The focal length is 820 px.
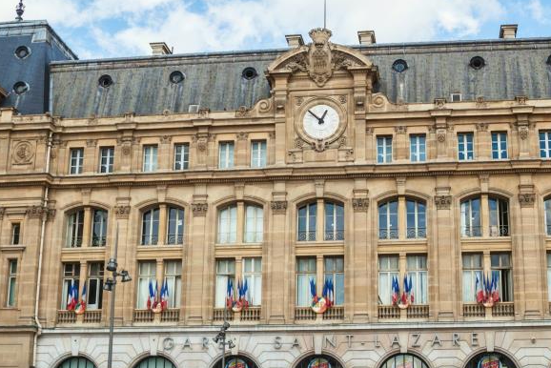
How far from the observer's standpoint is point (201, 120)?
52.6 metres

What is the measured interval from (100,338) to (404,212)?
785 inches

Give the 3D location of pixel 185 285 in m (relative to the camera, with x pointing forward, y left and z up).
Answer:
(50.07, 5.46, -6.21)

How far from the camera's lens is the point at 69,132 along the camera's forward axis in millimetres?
54601

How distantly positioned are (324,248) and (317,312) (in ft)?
12.9

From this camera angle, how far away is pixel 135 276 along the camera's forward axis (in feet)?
168

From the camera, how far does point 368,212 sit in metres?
48.9

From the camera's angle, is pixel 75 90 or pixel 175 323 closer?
pixel 175 323

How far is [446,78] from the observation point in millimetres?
53056

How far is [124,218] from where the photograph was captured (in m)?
52.0

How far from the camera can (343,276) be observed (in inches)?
1911

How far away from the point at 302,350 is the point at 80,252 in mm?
15574

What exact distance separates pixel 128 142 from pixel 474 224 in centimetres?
2256

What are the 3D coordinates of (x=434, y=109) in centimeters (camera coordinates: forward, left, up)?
(4987, -973, 458)

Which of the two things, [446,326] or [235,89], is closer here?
[446,326]

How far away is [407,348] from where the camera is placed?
45954 millimetres

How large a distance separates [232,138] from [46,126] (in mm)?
12117

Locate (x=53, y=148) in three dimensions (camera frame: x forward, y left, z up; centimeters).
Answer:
(5460, 1431, 226)

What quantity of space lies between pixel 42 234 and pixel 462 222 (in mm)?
26202

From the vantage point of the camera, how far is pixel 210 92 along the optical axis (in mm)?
55894
